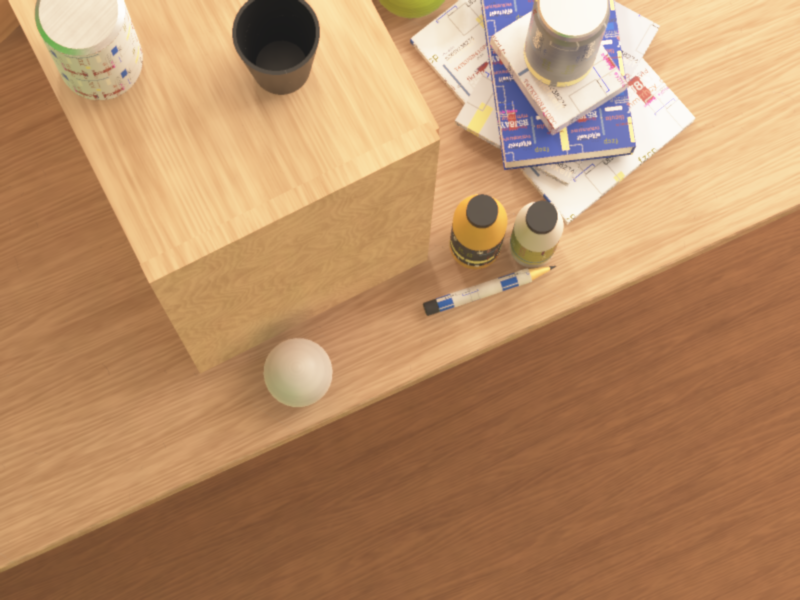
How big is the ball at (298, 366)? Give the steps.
Real size ≈ 6.5 cm
Endpoints: (298, 338), (298, 406)
Size in the image = 406 − 338 = 68 px
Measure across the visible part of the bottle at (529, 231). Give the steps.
Real size ≈ 4.5 cm
Endpoints: (513, 226), (558, 241)
Size in the image = √((558 − 513)² + (241 − 226)²) = 47 px
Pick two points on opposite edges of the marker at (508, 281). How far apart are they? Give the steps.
Real size ≈ 13.8 cm
Endpoints: (424, 310), (555, 266)
Size in the image = √((555 − 424)² + (310 − 266)²) = 138 px
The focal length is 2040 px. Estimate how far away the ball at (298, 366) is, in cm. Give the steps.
Distance from the camera = focal length × real size ÷ size in the image = 2040 × 6.5 ÷ 68 = 195.0 cm
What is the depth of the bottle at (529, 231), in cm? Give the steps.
Distance from the camera = focal length × real size ÷ size in the image = 2040 × 4.5 ÷ 47 = 195.3 cm
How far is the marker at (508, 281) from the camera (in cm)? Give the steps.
Distance from the camera = focal length × real size ÷ size in the image = 2040 × 13.8 ÷ 138 = 204.0 cm
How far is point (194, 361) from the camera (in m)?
1.946
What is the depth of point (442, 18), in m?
2.076
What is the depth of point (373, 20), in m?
1.615
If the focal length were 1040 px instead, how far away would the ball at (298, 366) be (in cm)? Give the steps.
Distance from the camera = focal length × real size ÷ size in the image = 1040 × 6.5 ÷ 68 = 99.4 cm
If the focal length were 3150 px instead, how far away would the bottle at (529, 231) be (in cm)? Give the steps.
Distance from the camera = focal length × real size ÷ size in the image = 3150 × 4.5 ÷ 47 = 301.6 cm
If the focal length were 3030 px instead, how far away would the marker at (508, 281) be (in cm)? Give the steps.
Distance from the camera = focal length × real size ÷ size in the image = 3030 × 13.8 ÷ 138 = 303.0 cm
